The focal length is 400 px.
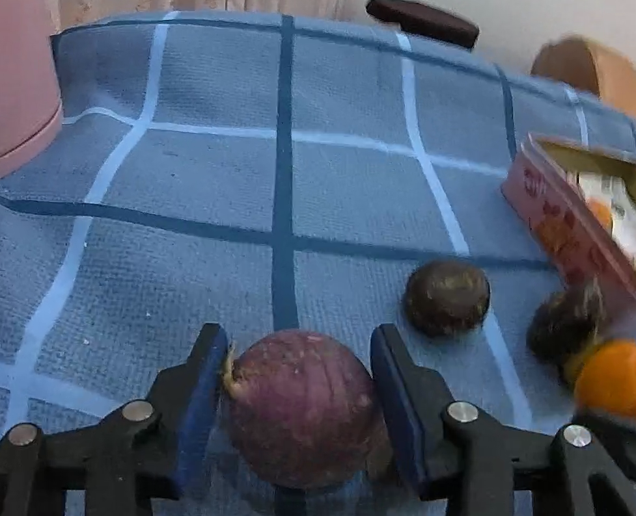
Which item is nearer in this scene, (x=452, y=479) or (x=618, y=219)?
(x=452, y=479)

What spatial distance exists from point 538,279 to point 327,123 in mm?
182

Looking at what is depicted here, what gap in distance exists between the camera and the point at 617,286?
18.1 centimetres

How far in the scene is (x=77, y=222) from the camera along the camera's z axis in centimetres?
18.0

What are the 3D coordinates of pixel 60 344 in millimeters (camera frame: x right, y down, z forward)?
(-103, 37, 135)

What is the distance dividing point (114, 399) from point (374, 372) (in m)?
0.093

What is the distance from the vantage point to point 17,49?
168 mm

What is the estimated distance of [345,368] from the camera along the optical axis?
106 mm

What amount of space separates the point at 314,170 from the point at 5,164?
0.203m

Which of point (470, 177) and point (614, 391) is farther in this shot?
point (470, 177)

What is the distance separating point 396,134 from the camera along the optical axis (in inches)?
11.57

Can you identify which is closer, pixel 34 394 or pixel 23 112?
pixel 34 394

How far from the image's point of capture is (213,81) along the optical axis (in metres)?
0.275

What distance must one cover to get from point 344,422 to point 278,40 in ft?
0.957

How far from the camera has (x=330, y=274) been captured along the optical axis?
0.192 meters

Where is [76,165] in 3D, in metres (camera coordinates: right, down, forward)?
(-0.148, -0.055, 0.209)

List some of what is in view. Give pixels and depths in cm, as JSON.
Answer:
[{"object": "dark stool", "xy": [422, 19], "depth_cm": 166.0}, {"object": "blue checked tablecloth", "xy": [175, 201], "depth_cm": 20.5}, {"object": "round purple fruit", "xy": [302, 409], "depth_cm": 9.8}]

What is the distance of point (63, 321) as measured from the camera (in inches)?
5.63
